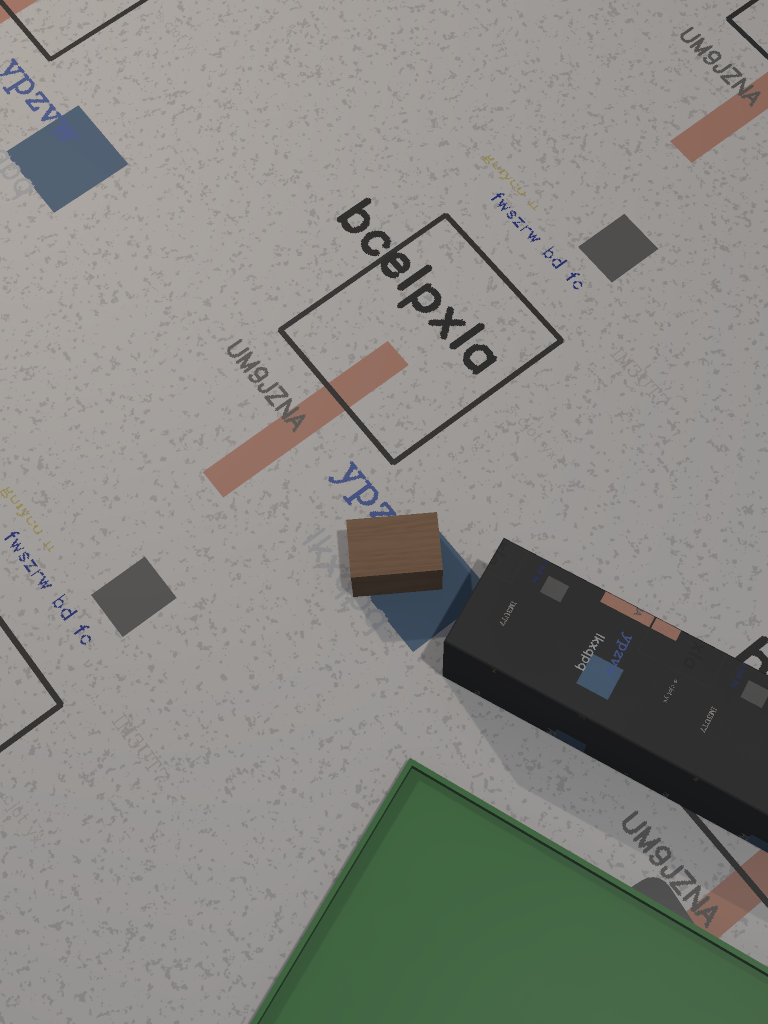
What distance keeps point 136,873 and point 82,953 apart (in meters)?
0.049

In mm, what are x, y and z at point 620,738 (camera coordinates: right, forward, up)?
(119, 825, -113)

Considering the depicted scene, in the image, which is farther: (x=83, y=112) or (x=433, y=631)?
(x=83, y=112)

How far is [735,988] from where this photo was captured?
0.839 metres

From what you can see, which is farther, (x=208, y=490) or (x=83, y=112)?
(x=83, y=112)

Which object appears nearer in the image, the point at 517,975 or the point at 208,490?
the point at 517,975

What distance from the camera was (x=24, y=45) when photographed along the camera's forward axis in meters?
1.062

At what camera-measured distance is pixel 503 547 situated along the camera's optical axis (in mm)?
858

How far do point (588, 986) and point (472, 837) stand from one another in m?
0.096

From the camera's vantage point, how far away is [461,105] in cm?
103.7

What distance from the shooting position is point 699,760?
0.816 metres

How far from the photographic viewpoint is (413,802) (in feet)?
2.878

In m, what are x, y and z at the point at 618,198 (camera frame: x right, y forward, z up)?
(0.144, 1.011, 0.192)

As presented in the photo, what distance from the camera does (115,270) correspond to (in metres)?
1.001

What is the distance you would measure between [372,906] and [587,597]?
19.6 cm

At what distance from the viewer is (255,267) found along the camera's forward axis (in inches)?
39.35

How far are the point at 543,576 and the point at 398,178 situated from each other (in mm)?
302
